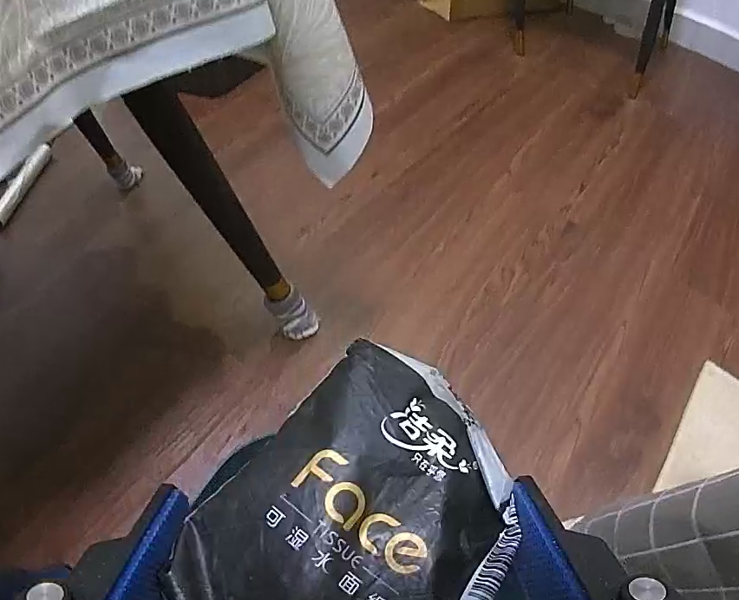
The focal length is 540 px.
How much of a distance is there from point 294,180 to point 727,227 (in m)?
0.780

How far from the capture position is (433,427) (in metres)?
0.108

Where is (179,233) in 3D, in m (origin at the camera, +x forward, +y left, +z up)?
(0.870, 0.325, 0.118)

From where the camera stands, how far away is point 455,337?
27.34 inches

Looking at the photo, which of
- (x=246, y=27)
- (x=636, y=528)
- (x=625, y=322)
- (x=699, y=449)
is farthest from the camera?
(x=625, y=322)

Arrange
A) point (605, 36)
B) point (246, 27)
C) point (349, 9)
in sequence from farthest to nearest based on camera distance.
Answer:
point (349, 9) > point (605, 36) > point (246, 27)

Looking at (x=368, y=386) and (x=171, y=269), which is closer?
(x=368, y=386)

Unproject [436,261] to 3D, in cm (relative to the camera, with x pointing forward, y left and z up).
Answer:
(77.8, -9.9, 5.7)

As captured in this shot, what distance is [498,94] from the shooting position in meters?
1.060

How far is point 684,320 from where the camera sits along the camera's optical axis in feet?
2.223

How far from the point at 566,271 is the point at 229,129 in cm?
73.3

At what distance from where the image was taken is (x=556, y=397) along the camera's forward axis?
2.057 feet

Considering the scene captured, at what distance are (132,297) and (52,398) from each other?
0.205 meters

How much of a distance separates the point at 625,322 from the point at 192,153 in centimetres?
58.9

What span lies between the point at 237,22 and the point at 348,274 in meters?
0.500

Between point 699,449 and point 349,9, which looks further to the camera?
point 349,9

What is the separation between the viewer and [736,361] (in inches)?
24.68

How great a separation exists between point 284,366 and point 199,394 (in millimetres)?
120

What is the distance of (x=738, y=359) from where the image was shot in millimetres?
628

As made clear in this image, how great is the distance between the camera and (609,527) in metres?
0.304

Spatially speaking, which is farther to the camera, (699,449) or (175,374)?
(175,374)

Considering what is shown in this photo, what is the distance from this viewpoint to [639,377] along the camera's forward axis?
2.069 ft

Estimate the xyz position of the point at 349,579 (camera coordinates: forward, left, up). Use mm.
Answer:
(88, 3, -51)
